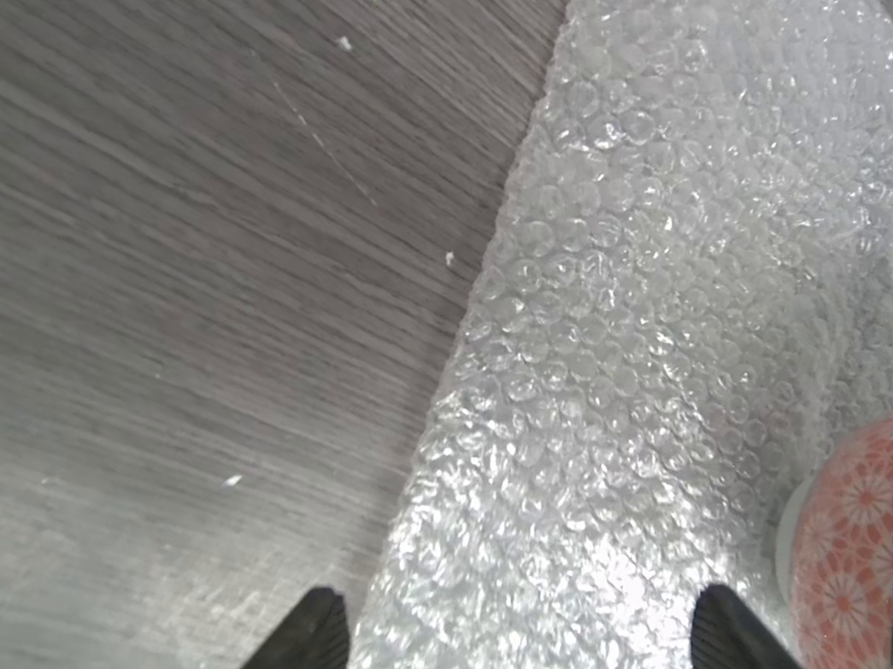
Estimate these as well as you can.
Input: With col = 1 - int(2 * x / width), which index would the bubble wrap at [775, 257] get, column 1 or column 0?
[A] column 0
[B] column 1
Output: A
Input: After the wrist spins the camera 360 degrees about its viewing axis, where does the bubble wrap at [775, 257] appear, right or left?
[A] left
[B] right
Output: B
